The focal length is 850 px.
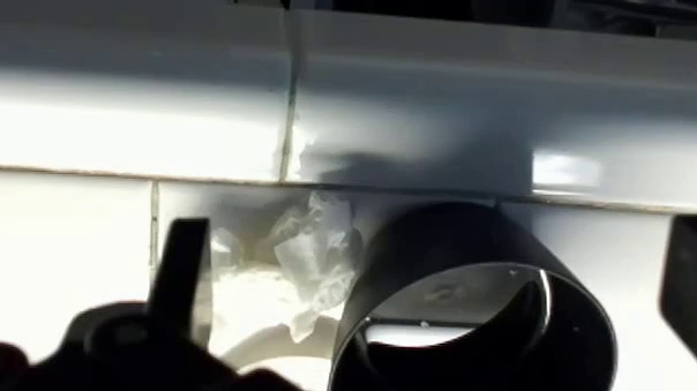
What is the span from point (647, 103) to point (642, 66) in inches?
0.65

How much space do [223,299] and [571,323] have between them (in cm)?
11.2

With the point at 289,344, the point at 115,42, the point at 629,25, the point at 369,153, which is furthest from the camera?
the point at 629,25

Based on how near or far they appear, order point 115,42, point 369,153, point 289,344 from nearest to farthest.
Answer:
1. point 115,42
2. point 369,153
3. point 289,344

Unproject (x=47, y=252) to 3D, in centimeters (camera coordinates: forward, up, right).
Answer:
(27.5, -1.9, -10.0)

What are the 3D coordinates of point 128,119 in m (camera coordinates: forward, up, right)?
(0.249, 0.023, -0.066)

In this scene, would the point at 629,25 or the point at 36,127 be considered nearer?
the point at 36,127

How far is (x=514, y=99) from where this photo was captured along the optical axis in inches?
10.38

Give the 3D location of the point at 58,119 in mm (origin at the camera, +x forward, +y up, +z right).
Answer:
(247, 23, -87)

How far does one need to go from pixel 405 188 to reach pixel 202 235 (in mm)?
139

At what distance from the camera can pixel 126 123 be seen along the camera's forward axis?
0.821ft

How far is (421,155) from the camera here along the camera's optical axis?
0.27 metres

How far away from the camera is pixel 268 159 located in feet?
0.86

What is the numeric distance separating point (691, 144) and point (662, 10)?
173 millimetres

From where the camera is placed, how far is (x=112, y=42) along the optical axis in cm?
24.5

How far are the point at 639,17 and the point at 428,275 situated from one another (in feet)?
0.83

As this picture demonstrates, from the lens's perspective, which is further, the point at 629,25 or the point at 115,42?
the point at 629,25

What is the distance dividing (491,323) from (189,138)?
132mm

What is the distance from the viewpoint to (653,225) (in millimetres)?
292

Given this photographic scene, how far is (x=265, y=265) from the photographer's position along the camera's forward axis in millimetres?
273

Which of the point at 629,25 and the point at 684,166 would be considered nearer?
the point at 684,166

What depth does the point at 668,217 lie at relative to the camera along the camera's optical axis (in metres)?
0.29

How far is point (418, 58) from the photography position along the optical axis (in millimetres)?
263
